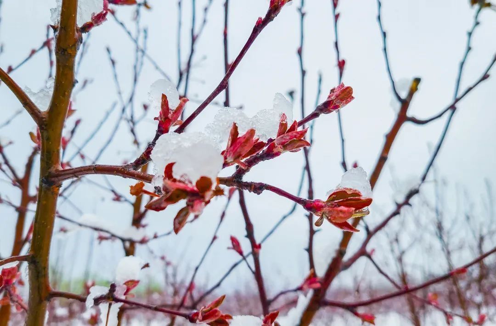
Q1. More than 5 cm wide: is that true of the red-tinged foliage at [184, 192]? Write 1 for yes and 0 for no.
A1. 0

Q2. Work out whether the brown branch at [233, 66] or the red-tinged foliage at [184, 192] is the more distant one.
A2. the brown branch

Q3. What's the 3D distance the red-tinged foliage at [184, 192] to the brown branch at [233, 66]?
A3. 5.6 cm

